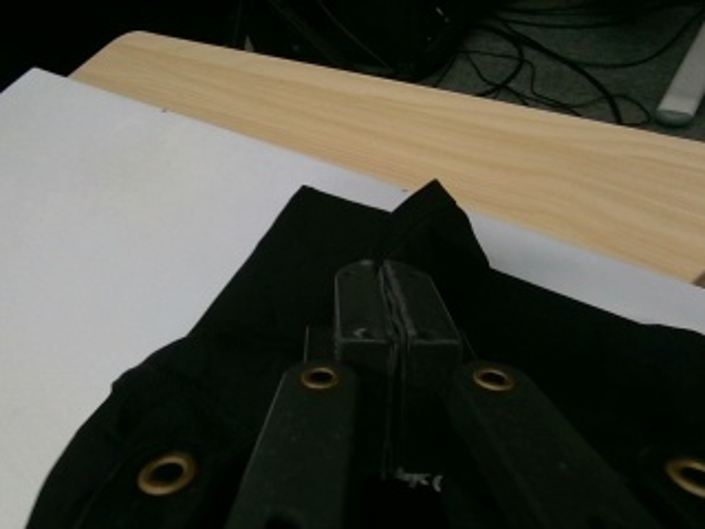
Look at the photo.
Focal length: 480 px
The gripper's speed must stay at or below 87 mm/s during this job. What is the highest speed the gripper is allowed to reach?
87 mm/s
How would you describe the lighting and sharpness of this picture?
The picture is dim and somewhat soft, with the dark areas losing detail.
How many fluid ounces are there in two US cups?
16 fluid ounces
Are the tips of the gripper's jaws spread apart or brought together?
The tips are brought together, nearly touching.
Distance of the surface at (269, 51) from the lens? Answer in a sentence.
It's 1308 mm away.
Tell me whether the sheet located at (29, 254) is closer to the camera than the surface at (653, 468). Reply YES or NO.
NO
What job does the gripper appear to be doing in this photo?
It seems to be handling a piece of black fabric on a table.
